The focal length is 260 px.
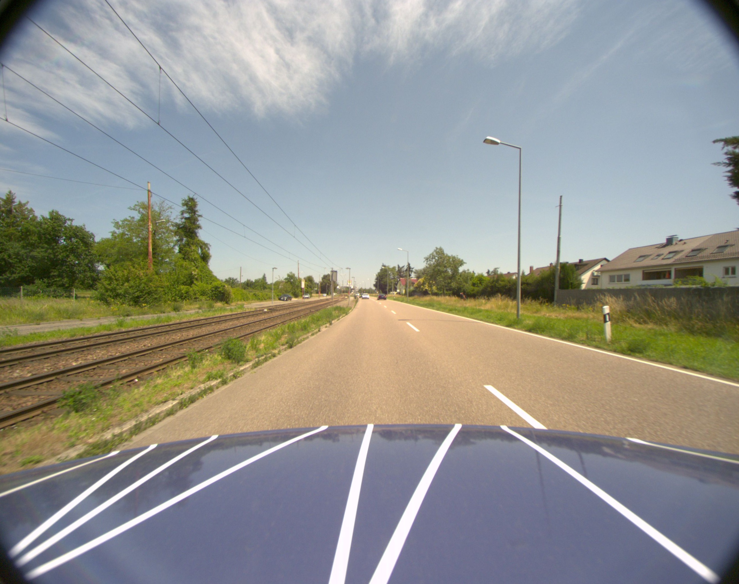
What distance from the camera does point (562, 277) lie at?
2352 cm

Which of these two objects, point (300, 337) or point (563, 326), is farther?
point (563, 326)

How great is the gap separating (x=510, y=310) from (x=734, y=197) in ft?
34.5

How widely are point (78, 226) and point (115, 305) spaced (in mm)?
40347

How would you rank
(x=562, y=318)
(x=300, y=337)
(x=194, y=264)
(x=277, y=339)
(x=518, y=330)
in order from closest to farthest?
(x=277, y=339)
(x=300, y=337)
(x=518, y=330)
(x=562, y=318)
(x=194, y=264)

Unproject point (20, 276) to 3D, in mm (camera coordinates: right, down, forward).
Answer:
(-53199, -2737, 39346)

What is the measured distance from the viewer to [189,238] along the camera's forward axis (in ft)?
136

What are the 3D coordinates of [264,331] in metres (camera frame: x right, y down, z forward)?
(-4.62, 1.59, 11.21)

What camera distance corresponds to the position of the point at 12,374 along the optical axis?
223 inches

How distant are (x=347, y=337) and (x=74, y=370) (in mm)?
7033

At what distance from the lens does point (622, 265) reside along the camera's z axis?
4644 centimetres

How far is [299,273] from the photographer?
79938 mm

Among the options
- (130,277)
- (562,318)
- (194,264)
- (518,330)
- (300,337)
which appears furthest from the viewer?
(194,264)

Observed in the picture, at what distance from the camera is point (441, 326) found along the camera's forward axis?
12462 millimetres

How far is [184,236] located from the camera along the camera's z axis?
4090 cm

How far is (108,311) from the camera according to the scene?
18.4m

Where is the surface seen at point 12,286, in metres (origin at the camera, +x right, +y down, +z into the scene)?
(-59.41, -1.44, 43.03)

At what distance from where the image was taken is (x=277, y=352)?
695 cm

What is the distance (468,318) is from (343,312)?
816 cm

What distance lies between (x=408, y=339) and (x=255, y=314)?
15.7m

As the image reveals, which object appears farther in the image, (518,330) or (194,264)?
(194,264)

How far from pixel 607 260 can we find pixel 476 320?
63.6 metres

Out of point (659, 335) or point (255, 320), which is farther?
point (255, 320)
